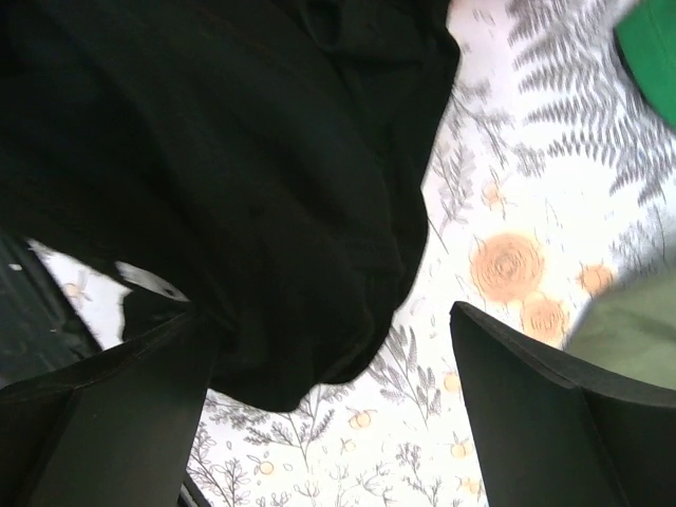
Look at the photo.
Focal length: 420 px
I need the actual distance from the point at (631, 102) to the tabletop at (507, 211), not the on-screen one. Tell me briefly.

About 3.6 in.

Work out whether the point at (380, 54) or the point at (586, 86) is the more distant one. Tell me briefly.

It would be the point at (586, 86).

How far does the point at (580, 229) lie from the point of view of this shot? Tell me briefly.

Close to 9.5 in.

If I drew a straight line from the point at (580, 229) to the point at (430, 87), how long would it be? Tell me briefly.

They're about 4.8 in apart.

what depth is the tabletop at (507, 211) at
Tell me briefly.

9.4 in or so.

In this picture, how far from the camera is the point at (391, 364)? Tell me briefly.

Approximately 9.9 in.

